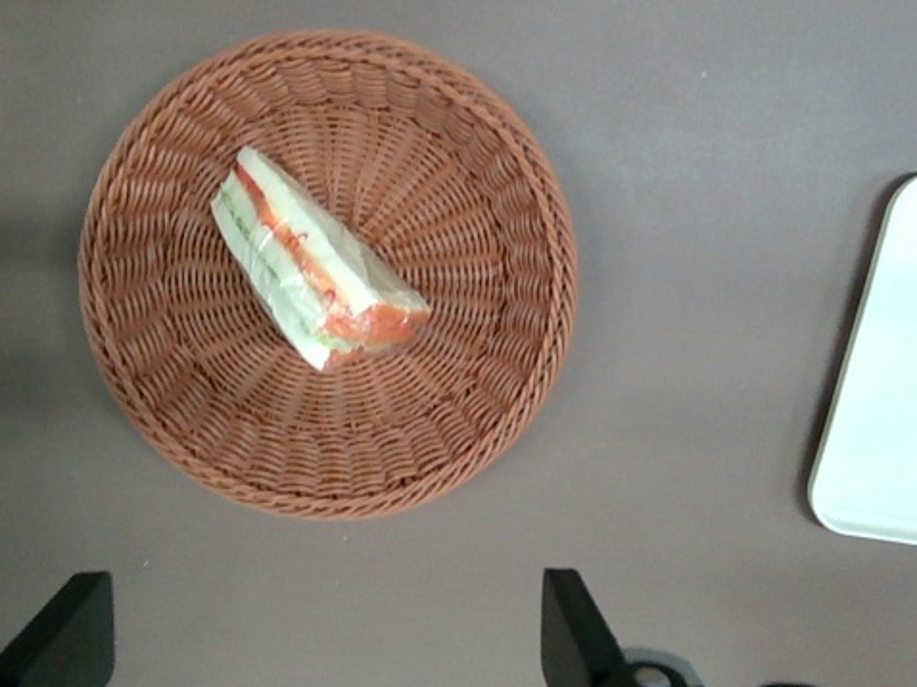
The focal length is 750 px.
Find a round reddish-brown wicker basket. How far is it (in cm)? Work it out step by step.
Pixel: (177, 382)
Opposite edges: (81, 275), (576, 275)
Apparent span = 576 − 81 = 495 px
Physical span ≈ 29.2 cm
Distance from the camera = focal length × physical span / apparent span = 750 × 29.2 / 495 = 44.2 cm
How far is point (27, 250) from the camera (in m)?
0.48
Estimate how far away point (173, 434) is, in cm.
45.8
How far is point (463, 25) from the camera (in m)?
0.48
